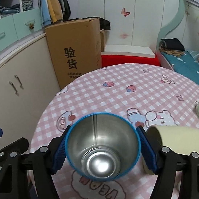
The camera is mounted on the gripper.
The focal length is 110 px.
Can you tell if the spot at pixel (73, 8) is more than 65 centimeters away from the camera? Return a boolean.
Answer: True
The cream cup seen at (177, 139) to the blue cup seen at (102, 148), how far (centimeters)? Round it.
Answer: 10 centimeters.
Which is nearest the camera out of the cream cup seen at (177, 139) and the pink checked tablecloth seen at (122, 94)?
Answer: The cream cup.
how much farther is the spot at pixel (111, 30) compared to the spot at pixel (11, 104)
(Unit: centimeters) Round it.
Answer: 75 centimeters.
